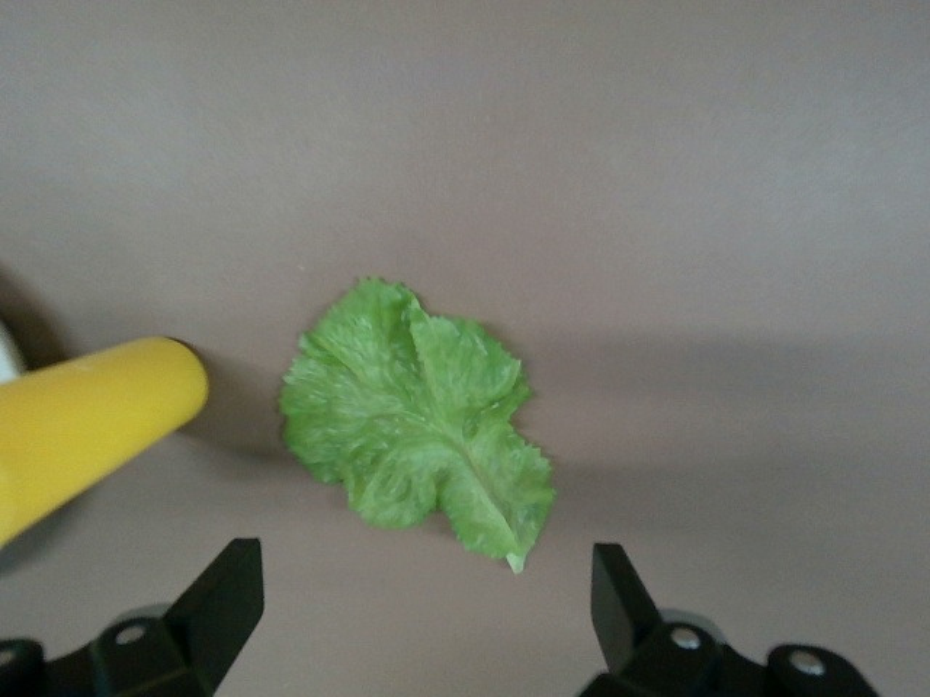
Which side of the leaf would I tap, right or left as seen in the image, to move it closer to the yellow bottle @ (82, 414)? right
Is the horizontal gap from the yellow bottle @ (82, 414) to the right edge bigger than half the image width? yes
